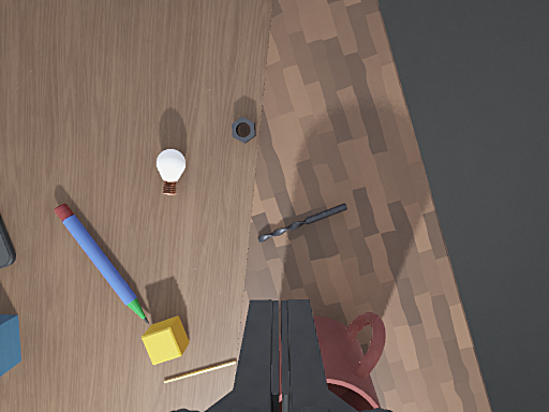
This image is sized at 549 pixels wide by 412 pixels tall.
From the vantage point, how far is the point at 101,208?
371 millimetres

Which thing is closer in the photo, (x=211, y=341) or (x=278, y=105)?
(x=278, y=105)

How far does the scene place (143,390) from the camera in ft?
1.29

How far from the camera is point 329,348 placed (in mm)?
314

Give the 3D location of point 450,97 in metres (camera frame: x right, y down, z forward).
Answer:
(0.443, -0.273, 1.013)

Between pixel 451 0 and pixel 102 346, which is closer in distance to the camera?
pixel 102 346

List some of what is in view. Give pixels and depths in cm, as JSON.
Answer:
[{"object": "block", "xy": [165, 340], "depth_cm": 35.4}, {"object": "nut", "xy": [237, 124], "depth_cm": 34.4}, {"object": "bulb", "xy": [171, 168], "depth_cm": 33.9}, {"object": "mug", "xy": [346, 357], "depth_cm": 30.6}, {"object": "marker", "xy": [99, 259], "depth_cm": 36.6}]

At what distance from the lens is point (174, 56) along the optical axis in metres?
0.35

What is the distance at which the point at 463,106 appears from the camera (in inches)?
39.93

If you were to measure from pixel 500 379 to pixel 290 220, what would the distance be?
3.458 feet

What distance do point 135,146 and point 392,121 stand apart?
22.8 centimetres

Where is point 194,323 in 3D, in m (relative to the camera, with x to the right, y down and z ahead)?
(-0.075, 0.111, 0.380)

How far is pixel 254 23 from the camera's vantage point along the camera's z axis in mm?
343

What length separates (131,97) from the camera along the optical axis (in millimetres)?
357

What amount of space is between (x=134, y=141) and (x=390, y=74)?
0.758 feet

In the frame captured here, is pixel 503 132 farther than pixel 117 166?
Yes

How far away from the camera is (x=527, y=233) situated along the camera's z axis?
3.428ft

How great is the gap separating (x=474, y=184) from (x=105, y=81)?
3.121 feet
